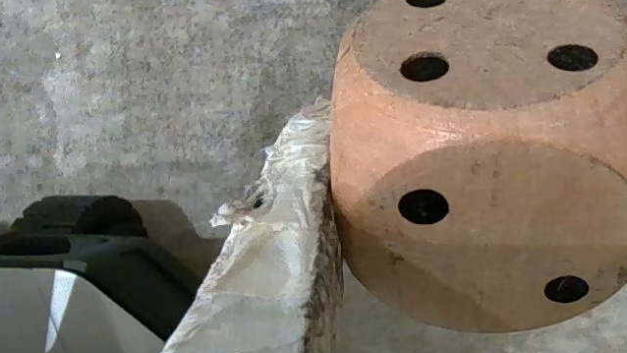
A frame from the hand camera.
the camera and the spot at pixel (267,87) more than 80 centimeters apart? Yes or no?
no
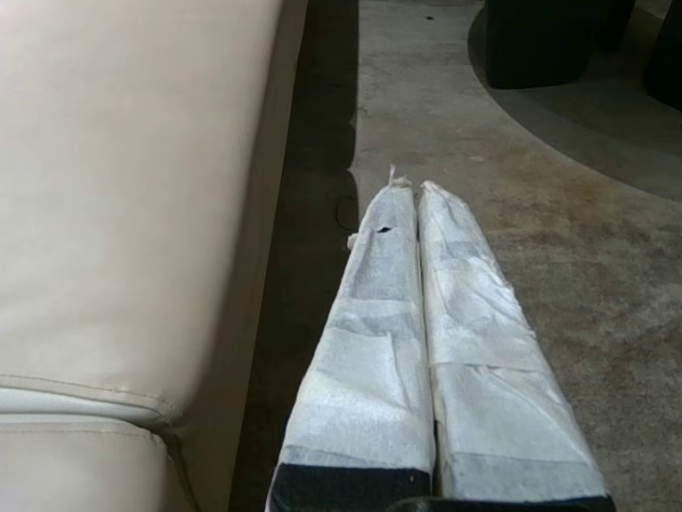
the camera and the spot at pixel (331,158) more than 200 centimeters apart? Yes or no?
no
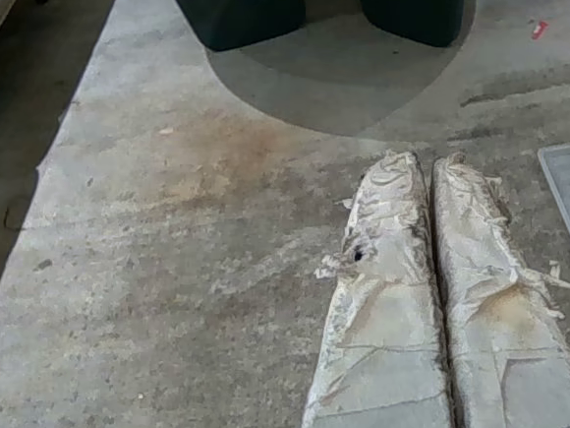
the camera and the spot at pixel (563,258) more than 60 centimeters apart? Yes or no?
yes
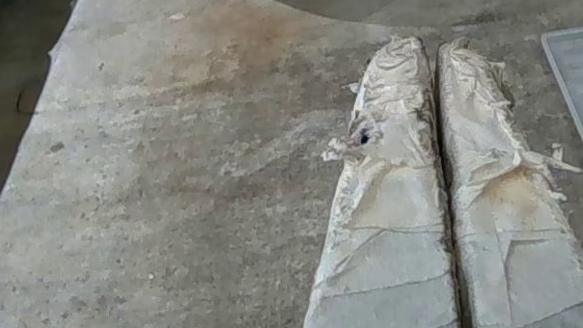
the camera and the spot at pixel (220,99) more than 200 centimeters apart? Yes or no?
no
